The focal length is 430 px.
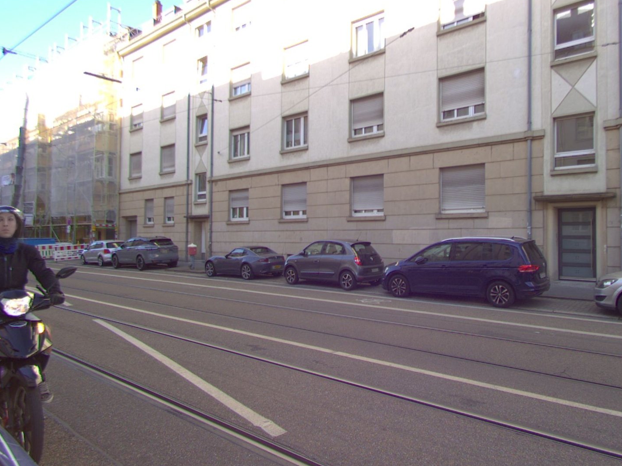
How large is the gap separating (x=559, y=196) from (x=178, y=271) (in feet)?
53.7

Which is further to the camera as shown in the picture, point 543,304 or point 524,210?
point 524,210

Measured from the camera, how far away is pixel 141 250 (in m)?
22.0

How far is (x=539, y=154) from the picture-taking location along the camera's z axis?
13.0 m

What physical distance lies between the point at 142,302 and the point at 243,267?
6.29 m

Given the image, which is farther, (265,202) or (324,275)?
(265,202)

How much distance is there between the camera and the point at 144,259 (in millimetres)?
21835

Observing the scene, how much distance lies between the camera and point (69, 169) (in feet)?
111

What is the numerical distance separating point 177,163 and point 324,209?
41.2 ft

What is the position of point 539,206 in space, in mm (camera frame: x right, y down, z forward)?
(7104, -796, 12935)

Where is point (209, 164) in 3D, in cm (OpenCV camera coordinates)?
(-573, -377, 2515)

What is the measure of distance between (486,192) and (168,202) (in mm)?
20492

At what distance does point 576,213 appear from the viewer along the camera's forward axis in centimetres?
1270

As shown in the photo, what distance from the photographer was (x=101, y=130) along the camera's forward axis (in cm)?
3331

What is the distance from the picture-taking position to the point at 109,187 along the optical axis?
32.6 metres

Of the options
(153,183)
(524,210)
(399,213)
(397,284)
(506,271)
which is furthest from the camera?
(153,183)

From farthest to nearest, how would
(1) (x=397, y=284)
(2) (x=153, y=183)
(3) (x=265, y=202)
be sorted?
1. (2) (x=153, y=183)
2. (3) (x=265, y=202)
3. (1) (x=397, y=284)

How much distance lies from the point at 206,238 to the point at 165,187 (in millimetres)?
5250

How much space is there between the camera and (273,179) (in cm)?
2143

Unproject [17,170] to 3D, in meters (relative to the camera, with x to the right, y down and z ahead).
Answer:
(-25.66, -5.38, 40.46)

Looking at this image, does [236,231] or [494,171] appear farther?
[236,231]

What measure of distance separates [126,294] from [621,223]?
13.8 meters

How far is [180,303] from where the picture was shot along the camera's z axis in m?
10.3
